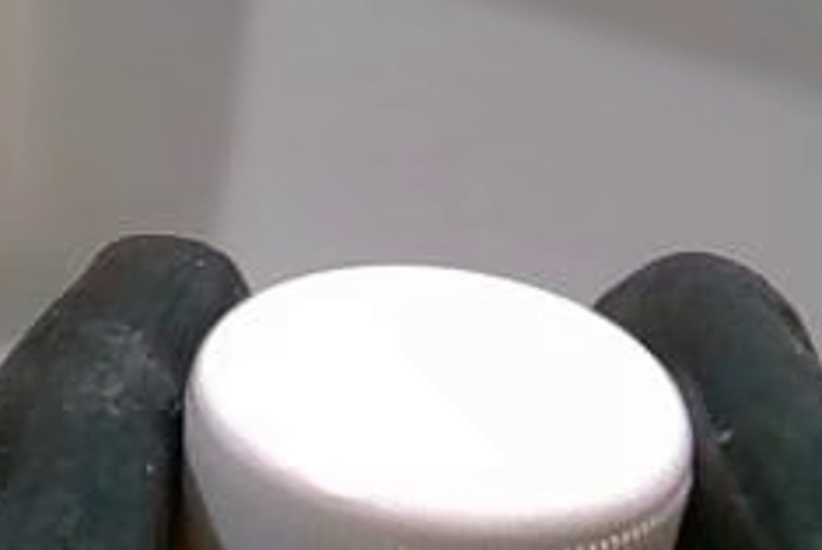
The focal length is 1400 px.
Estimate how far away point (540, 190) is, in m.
0.311
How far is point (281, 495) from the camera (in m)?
0.069
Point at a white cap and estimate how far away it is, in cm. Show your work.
Position in the image: (438, 464)
Edges: (190, 469), (676, 527)
Size in the image = sqrt((676 - 190)**2 + (527 - 469)**2) = 489 px
True size ~ 2.5 cm
Distance = focal length * true size / size in the image = 1400 * 2.5 / 489 = 7.2 cm
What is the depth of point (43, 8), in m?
0.334
